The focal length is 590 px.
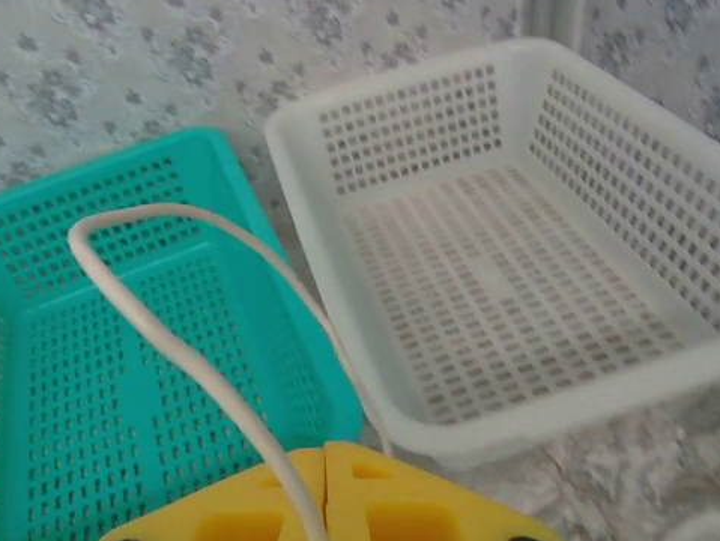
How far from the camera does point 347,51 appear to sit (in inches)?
20.12

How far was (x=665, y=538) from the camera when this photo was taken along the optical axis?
1.056 ft

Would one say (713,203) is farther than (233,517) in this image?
Yes

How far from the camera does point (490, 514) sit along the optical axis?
0.070 meters

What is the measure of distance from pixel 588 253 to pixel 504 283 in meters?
0.072

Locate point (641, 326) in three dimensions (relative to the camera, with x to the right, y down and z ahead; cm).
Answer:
(19.0, 3.8, 41.2)

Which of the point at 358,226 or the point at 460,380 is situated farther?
the point at 358,226

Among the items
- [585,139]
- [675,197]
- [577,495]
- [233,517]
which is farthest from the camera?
[585,139]

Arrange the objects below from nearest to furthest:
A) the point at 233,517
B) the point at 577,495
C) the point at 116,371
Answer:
the point at 233,517
the point at 577,495
the point at 116,371

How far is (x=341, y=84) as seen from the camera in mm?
511

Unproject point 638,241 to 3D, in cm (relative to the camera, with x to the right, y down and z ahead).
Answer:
(20.2, -2.2, 44.2)

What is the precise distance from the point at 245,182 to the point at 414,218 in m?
0.164

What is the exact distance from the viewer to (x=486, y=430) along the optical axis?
26.3cm

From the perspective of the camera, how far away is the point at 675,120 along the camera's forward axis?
1.316 ft

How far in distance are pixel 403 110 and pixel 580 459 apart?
31.7cm

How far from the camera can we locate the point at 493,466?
14.16 inches

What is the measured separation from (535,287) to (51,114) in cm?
40.6

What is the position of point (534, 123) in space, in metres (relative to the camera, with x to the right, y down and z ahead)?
(0.157, -0.133, 0.540)

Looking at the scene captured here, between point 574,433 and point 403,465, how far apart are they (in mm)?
319

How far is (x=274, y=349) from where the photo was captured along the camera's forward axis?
0.403 metres

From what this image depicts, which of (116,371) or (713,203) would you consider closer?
(713,203)

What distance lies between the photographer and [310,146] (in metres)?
0.507

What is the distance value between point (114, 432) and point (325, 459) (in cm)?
37.1
